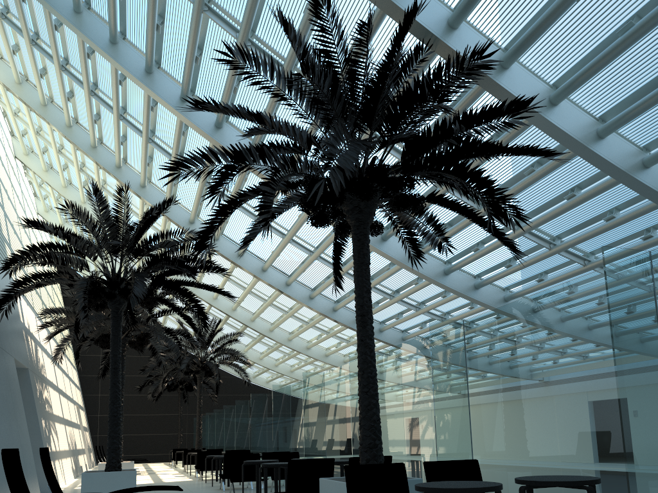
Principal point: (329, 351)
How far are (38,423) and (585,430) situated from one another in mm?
13624

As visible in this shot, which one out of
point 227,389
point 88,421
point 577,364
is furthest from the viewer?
point 227,389

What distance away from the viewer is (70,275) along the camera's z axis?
1147 centimetres

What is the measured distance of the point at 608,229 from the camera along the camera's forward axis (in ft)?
35.3

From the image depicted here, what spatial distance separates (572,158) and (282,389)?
8992mm

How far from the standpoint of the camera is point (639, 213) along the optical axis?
33.1 ft

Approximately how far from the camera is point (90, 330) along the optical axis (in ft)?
50.7

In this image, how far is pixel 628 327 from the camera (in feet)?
14.8

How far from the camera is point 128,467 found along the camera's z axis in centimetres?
1663

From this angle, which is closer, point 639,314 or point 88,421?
point 639,314

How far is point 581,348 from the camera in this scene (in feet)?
17.8

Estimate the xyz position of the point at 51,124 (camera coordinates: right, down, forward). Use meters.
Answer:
(-8.83, -7.20, 17.84)

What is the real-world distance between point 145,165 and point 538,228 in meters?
11.7

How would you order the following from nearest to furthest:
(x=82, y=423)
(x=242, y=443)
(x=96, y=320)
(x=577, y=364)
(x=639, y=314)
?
(x=639, y=314)
(x=577, y=364)
(x=96, y=320)
(x=242, y=443)
(x=82, y=423)

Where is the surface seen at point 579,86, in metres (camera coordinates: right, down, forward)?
(3.61, -3.81, 8.07)

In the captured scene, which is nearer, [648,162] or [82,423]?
[648,162]

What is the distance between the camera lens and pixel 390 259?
14295 mm

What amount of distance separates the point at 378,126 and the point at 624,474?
16.2 ft

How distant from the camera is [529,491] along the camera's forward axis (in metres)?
5.08

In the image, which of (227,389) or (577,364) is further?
(227,389)

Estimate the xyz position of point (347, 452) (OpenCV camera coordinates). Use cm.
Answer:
(38, 204, 1115)

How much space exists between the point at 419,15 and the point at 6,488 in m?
9.89

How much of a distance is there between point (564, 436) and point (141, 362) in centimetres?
3317
